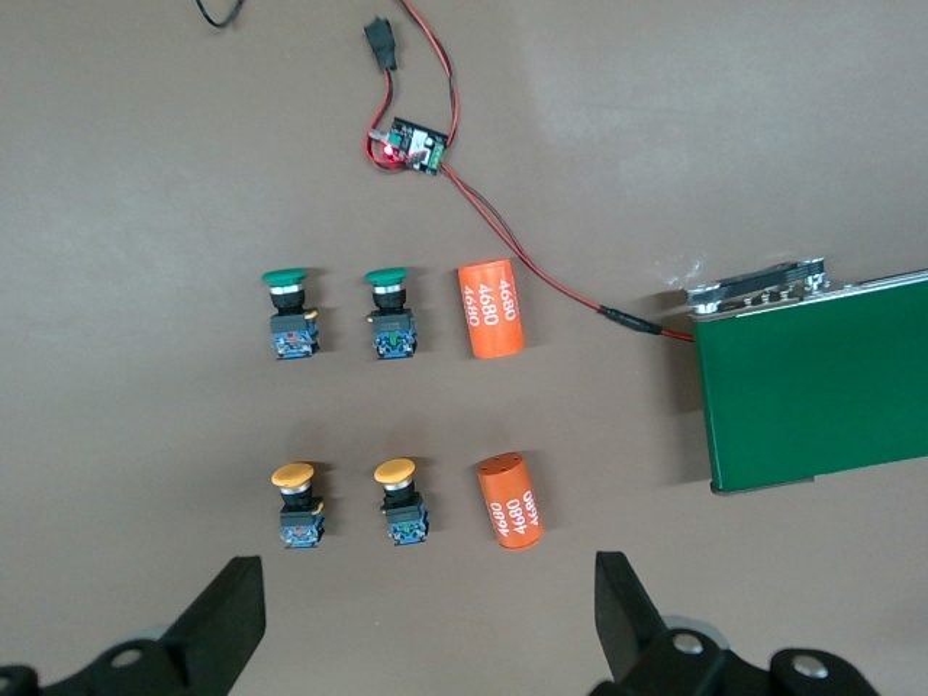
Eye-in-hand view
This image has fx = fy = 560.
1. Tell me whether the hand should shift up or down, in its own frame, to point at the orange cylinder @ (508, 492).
Down
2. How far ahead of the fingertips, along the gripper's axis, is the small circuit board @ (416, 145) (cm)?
33.2 centimetres
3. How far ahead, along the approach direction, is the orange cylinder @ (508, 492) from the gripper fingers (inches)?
13.4 inches
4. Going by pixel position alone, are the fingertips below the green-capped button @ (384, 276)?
Yes
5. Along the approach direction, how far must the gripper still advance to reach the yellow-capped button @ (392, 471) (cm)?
35.9 centimetres
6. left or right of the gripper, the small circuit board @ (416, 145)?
Left
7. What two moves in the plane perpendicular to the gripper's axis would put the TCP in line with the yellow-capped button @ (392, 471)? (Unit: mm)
62 millimetres to the left and 80 millimetres down
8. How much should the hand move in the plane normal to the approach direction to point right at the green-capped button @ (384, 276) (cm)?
6.2 centimetres to the left and 10.1 centimetres up
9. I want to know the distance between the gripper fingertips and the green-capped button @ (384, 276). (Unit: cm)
34.6 centimetres
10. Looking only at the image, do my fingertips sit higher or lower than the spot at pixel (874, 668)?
Higher
